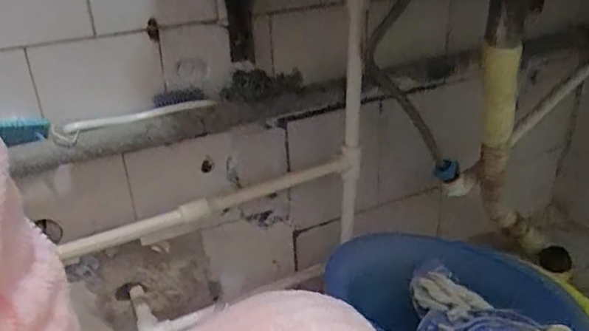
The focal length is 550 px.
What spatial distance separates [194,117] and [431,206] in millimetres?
535

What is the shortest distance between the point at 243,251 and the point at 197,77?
292 mm

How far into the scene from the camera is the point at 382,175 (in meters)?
0.972

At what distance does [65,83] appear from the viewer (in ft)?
2.133

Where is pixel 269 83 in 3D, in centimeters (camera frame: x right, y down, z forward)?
(-3.3, -10.7, 71.7)

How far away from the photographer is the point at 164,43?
68.1cm

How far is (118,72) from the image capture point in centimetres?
65.7

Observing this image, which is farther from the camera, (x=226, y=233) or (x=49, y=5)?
(x=226, y=233)

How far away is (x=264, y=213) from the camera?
864mm

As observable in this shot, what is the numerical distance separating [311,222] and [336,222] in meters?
0.039

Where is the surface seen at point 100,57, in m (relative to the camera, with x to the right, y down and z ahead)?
(-0.230, -0.127, 0.650)

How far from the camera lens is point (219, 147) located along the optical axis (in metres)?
0.780

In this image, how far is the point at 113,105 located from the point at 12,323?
0.491 meters

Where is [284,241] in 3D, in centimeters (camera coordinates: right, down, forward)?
(-1.6, 12.2, 88.0)

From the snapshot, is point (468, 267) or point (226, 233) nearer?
point (468, 267)

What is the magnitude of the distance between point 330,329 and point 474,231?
2.628 feet

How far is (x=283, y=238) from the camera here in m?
0.879

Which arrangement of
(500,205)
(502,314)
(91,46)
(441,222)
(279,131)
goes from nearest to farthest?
(502,314)
(91,46)
(279,131)
(500,205)
(441,222)

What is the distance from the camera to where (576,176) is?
1.106 m

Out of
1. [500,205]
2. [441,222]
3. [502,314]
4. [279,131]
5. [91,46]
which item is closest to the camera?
[502,314]

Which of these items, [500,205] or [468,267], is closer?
[468,267]

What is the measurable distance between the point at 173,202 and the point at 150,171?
55 mm

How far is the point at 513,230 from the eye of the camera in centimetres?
98.2
